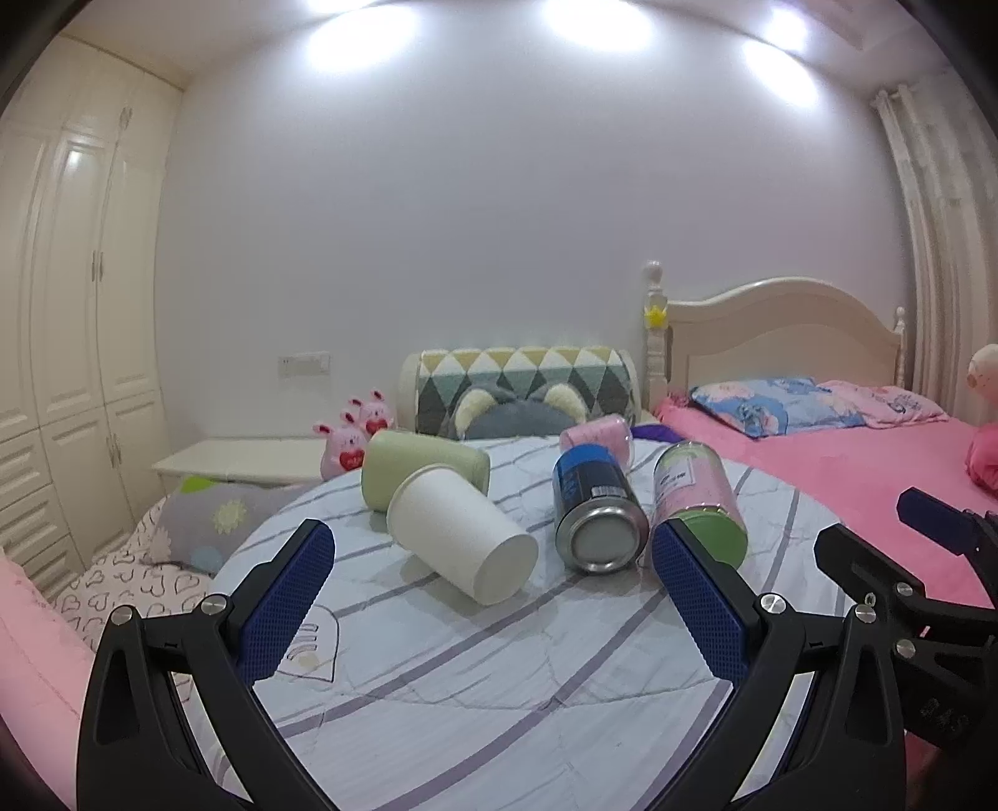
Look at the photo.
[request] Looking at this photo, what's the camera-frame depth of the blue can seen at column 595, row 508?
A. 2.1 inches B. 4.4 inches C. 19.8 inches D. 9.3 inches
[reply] D
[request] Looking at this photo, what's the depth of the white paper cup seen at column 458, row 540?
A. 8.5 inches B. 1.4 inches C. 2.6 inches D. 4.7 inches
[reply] A
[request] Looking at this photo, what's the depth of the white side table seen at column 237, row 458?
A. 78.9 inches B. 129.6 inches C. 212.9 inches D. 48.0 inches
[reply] D
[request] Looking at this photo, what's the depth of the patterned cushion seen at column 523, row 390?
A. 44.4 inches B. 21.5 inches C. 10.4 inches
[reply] A
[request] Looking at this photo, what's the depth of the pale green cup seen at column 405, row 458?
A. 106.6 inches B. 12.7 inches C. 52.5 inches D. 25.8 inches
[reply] B
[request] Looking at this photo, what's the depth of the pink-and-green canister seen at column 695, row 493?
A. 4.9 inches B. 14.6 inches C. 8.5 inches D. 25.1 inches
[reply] C
